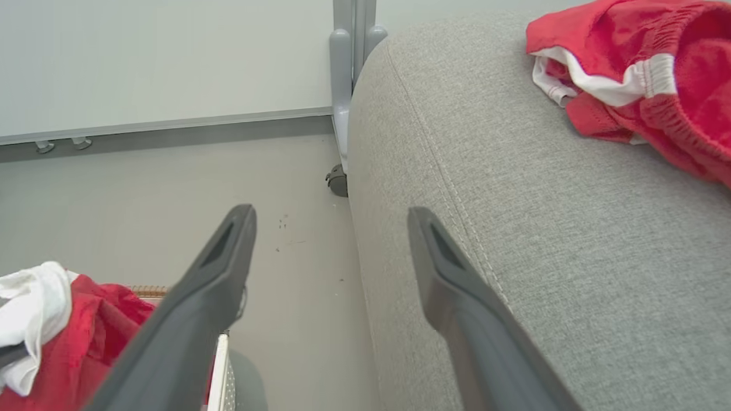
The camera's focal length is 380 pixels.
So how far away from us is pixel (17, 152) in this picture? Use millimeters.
774 mm
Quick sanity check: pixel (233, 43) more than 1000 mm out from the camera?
no
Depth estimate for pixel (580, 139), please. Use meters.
0.257 m
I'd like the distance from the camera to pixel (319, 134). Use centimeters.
84.1 cm
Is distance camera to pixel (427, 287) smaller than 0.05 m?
no
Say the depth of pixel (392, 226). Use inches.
11.8 in
